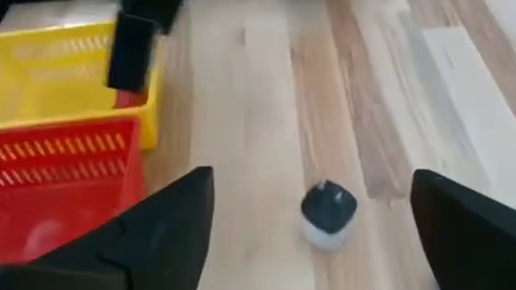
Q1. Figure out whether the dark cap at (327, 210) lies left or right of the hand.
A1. right

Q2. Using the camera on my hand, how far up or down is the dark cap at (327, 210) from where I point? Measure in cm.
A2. down by 8.2 centimetres

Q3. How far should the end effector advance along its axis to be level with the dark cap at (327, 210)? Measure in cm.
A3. approximately 11.2 centimetres

